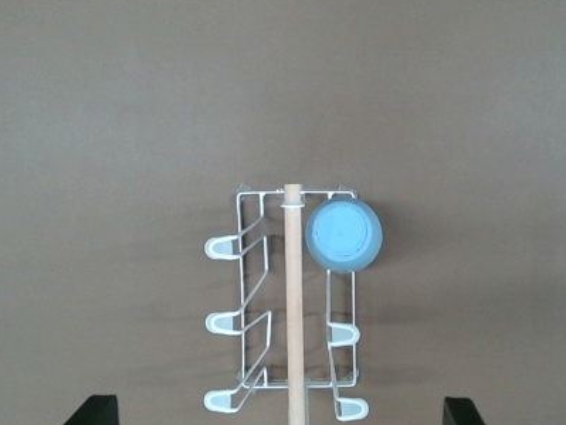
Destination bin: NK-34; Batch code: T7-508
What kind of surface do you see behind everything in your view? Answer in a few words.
A plain grey-brown surface
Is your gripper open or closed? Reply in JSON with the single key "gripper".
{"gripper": "open"}
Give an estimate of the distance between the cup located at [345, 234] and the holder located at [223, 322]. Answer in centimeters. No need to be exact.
13 cm.
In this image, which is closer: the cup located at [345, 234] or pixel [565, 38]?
The cup located at [345, 234].
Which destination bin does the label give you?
The destination bin is NK-34.
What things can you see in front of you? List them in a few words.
Blue round cup, white wire rack, wooden post
